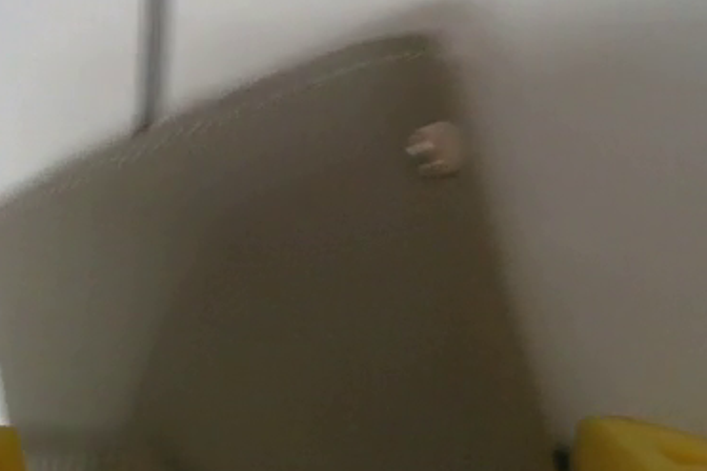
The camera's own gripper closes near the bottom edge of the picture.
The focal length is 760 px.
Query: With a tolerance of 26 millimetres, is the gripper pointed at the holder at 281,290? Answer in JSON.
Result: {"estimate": true}
